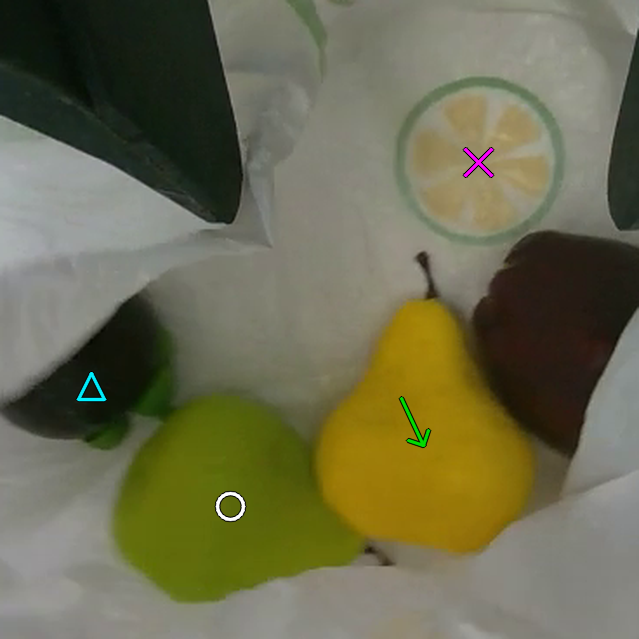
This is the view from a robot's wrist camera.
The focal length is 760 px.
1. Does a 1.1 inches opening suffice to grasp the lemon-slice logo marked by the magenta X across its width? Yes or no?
No.
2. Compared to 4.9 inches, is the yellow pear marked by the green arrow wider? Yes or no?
No.
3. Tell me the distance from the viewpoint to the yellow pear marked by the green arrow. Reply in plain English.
The yellow pear marked by the green arrow sits about 9.9 inches away.
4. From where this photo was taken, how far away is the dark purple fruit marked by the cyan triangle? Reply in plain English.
About 10.7 inches.
